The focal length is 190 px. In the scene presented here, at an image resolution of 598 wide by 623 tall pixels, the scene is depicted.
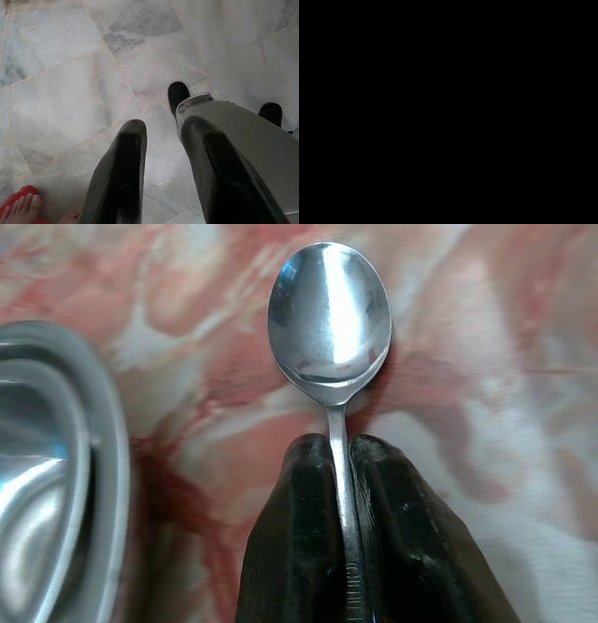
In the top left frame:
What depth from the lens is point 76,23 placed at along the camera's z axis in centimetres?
64.2

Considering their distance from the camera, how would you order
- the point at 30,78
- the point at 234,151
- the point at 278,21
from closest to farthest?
the point at 234,151, the point at 278,21, the point at 30,78

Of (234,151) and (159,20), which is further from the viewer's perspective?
(159,20)

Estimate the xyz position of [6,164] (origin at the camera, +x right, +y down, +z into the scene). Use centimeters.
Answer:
(-53.9, 19.7, 70.1)

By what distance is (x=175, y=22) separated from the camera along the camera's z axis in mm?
625

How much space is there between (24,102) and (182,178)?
0.629 meters

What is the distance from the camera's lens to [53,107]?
67.3 cm

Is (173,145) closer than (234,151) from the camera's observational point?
No

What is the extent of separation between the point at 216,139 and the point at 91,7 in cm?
70.7

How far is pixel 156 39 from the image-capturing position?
63.2 cm

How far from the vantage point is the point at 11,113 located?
0.683 meters

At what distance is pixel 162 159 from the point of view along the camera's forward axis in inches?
26.36

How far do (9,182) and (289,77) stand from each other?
106.6 cm

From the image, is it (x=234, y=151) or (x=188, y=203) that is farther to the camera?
(x=188, y=203)

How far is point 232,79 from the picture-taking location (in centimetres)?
63.3

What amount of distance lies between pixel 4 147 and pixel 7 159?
47mm

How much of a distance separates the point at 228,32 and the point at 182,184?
1.792ft

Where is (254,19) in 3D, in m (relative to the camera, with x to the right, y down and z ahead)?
(0.335, -0.300, 0.613)

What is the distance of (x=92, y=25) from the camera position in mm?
639

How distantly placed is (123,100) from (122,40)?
0.205m

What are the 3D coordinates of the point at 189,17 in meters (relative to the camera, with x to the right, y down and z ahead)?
(0.126, -0.308, 0.621)

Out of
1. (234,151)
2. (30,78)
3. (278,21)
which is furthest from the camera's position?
(30,78)

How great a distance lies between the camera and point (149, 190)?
0.683 m
